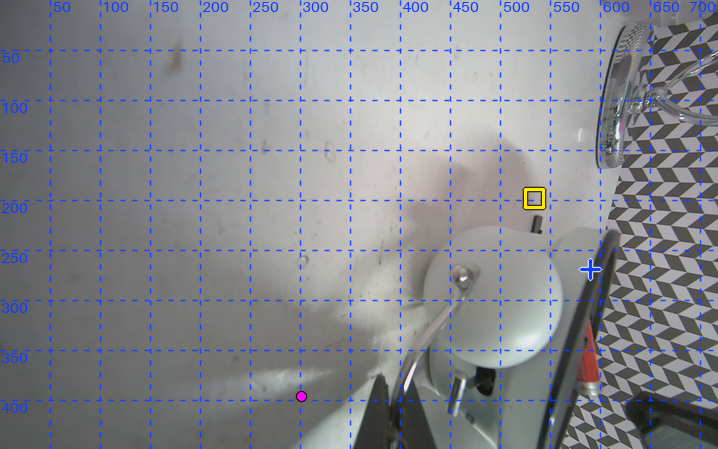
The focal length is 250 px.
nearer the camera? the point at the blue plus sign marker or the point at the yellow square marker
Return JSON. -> {"answer": "point at the blue plus sign marker"}
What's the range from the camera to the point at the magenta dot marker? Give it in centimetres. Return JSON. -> {"answer_cm": 8.4}
